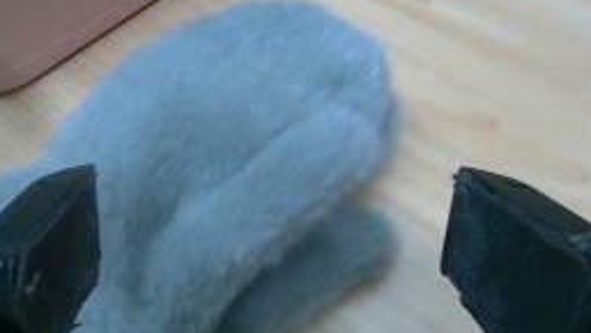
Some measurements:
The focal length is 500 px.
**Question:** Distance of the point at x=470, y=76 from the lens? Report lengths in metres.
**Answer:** 0.265 metres.

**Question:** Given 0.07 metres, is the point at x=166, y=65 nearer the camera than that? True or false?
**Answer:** False.

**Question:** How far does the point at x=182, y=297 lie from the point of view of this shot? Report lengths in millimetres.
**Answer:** 151 millimetres.

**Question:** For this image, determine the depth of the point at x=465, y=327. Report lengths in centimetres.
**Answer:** 18.8 centimetres.

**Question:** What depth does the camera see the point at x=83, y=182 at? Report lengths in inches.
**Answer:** 3.6 inches.

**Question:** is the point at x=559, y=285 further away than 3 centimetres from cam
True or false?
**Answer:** True.

